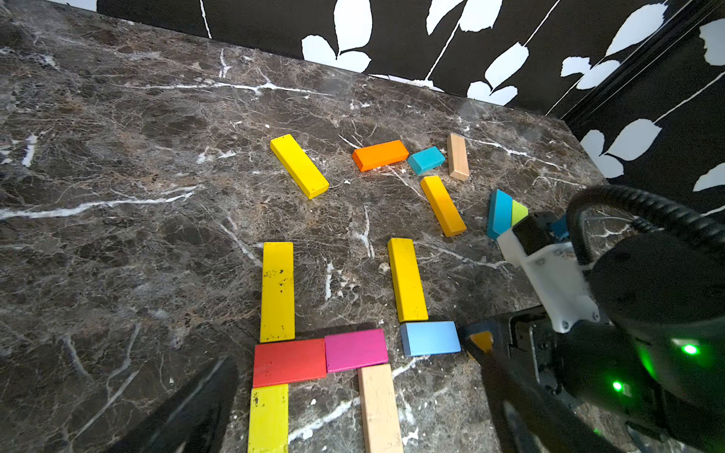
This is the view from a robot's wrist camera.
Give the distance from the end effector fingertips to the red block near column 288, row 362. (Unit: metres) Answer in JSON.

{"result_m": 0.149}

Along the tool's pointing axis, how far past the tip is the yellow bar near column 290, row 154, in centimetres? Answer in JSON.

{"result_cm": 26.4}

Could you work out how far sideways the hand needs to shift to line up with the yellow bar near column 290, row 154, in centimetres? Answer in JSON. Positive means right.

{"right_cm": -8.3}

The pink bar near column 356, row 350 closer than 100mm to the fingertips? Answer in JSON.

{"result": false}

